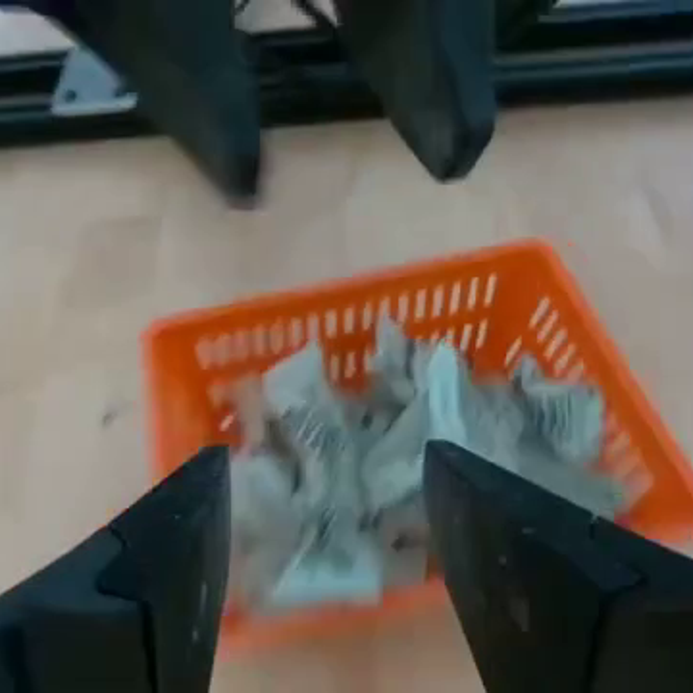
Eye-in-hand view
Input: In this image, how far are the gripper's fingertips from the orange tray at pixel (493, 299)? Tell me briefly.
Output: Estimated at 153 millimeters.
